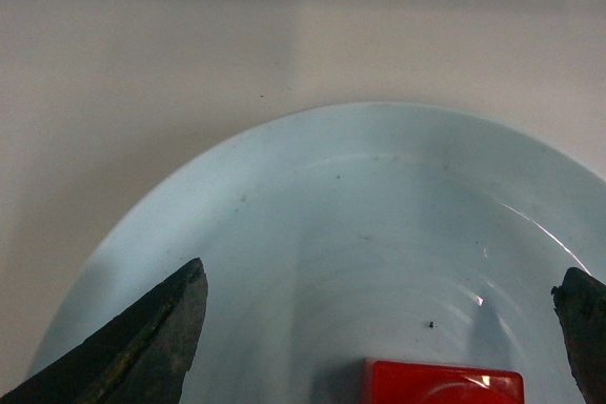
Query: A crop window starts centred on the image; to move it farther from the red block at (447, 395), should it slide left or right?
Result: left
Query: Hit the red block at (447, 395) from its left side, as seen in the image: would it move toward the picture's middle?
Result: no
